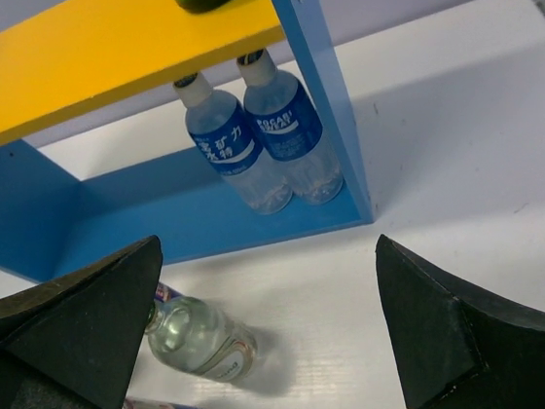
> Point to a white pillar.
No white pillar in this image
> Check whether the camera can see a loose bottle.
Yes
